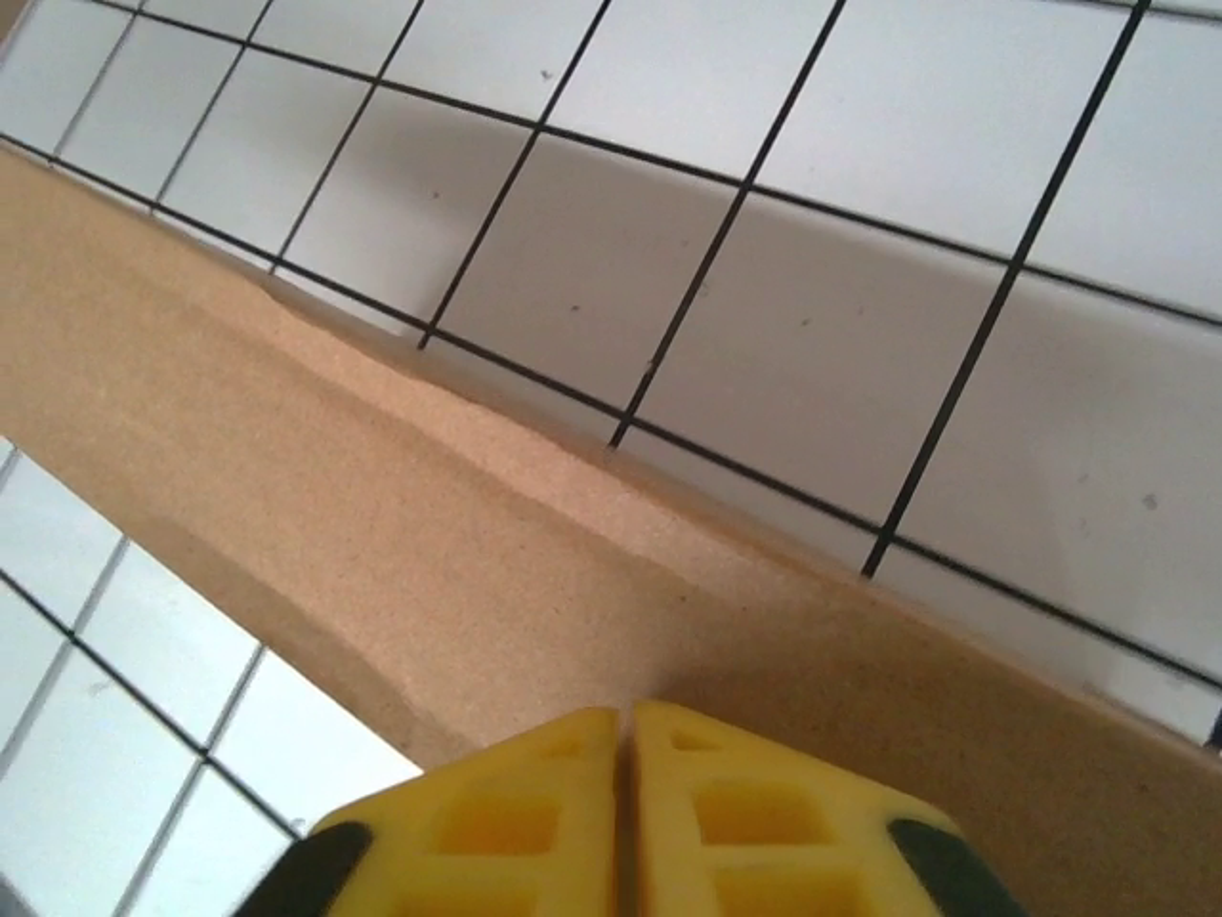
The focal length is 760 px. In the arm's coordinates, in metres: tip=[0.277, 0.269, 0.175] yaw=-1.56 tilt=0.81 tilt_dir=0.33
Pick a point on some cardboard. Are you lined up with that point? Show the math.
Cardboard: pixel (478, 577)
Where the gripper would land if it went straight down: (786, 711)
Error right in the image ≈ -0.028 m
Error up in the image ≈ 0.023 m
Image right, in the arm's axes = (cos(yaw), sin(yaw)) = (cos(-1.56), sin(-1.56)) = (0.011, -1.000)
Image up, in the arm's axes = (-sin(yaw), cos(yaw)) = (1.000, 0.011)
Move = error right × image right + error up × image up = -0.028 × (0.011, -1.000) + 0.023 × (1.000, 0.011) = (0.023, 0.028) m
New position = tip + move = (0.277, 0.269) + (0.023, 0.028) = (0.300, 0.297) m
Distance to move = √(0.023² + 0.028²) = 0.036 m
Lined up (within 0.02 m)? 0.036 ≥ 0.02, so no
